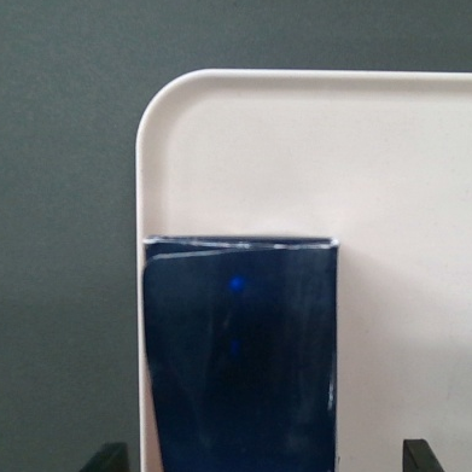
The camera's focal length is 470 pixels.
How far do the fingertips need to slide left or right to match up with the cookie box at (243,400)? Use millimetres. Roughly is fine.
7 mm left
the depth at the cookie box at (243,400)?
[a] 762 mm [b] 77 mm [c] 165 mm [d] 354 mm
[c]
